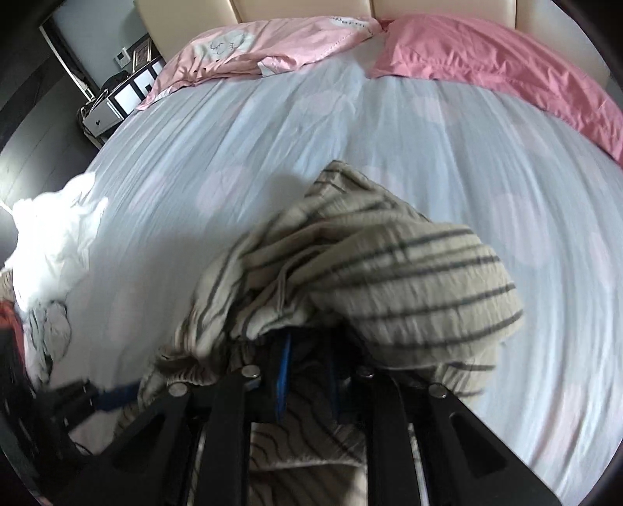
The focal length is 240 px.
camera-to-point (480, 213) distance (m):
0.156
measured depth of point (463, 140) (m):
0.191
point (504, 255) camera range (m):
0.138
